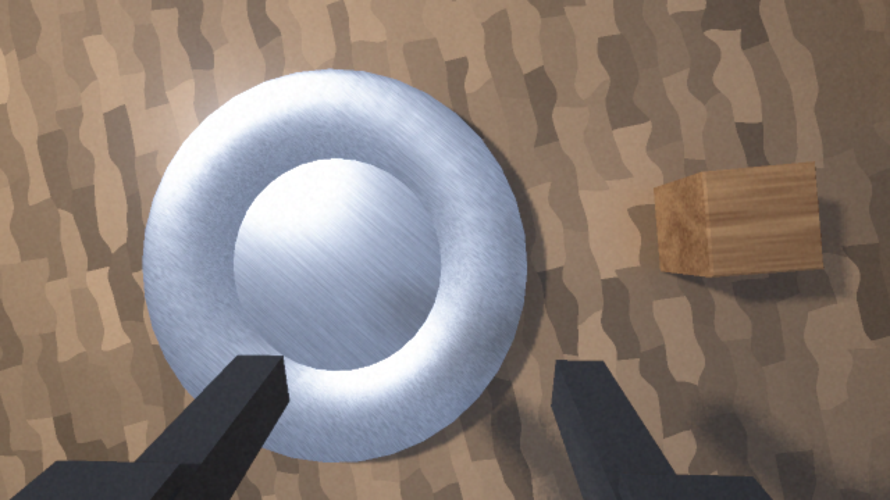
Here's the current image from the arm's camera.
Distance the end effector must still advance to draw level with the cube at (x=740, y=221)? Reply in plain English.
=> Counting only the direction the gripper points, the cube at (x=740, y=221) is ahead of the jaw tips by 5.7 cm.
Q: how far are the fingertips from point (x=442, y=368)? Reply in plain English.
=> The distance separating point (x=442, y=368) from the fingertips is 8.6 cm.
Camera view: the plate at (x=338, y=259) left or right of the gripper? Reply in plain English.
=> Relative to the gripper, the plate at (x=338, y=259) is on the left.
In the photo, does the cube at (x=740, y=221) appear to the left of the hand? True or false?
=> false
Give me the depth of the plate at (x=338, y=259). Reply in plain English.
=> In this image, the depth of the plate at (x=338, y=259) is roughly 20.8 cm.
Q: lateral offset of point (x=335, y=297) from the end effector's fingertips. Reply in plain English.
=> The left/right displacement of point (x=335, y=297) relative to the tool tip is 5.4 cm to the left.
